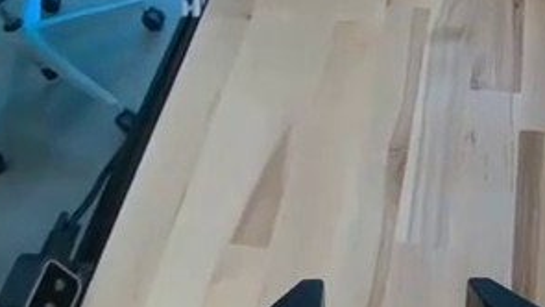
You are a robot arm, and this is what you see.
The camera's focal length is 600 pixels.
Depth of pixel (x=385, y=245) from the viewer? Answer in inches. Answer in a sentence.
Pixel (x=385, y=245) appears at a camera distance of 17.3in.
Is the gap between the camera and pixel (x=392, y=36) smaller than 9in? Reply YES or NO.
NO
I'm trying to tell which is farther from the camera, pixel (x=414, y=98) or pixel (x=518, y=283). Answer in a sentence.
Of pixel (x=414, y=98) and pixel (x=518, y=283), the one sitting further away is pixel (x=414, y=98).
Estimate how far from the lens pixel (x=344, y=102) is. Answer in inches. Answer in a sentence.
The z-distance from the camera to pixel (x=344, y=102) is 20.8in.
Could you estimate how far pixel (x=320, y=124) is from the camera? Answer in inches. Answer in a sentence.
Judging by eye, pixel (x=320, y=124) is 20.5in from the camera.
